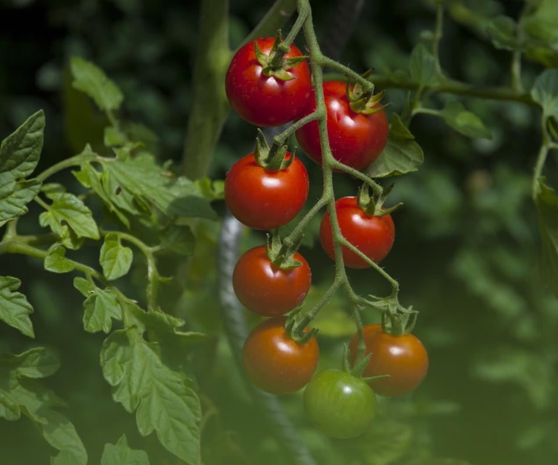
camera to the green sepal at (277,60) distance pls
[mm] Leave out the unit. 360
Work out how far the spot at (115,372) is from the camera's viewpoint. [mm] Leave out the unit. 373
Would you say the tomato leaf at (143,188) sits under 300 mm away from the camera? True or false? false
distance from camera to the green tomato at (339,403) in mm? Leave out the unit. 366
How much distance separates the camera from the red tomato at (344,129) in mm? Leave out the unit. 372
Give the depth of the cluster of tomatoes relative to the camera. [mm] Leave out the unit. 375
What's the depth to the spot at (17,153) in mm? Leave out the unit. 370
